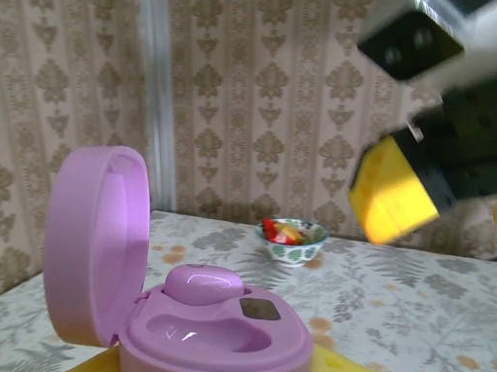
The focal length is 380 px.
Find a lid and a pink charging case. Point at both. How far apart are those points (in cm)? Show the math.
Lid: pixel (103, 268), depth ≈ 8.3 cm
Pink charging case: pixel (215, 351), depth ≈ 6.4 cm
Gap in the image plane ≈ 2.7 cm
Depth gap = 8.3 − 6.4 = 1.9 cm
Total distance = √(gap in the image plane² + depth gap²) = √(2.7² + 1.9²) = 3.3 cm
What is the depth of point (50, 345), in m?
0.453
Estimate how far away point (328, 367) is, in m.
0.075
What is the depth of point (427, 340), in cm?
45.8
